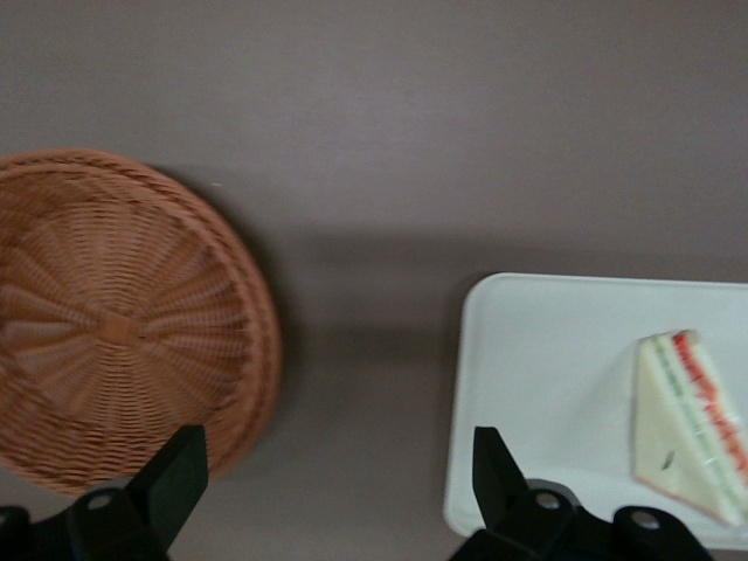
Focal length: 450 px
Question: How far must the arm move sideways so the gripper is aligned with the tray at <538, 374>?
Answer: Centering the tool tip on the tray at <538, 374> calls for a sideways translation of 15.9 cm to the right.

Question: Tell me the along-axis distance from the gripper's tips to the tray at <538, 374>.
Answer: The approach-axis offset between the TCP and the tray at <538, 374> is 23.7 cm.

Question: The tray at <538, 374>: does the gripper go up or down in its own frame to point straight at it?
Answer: To aim directly at the tray at <538, 374>, the end effector must shift, in its own frame, down.

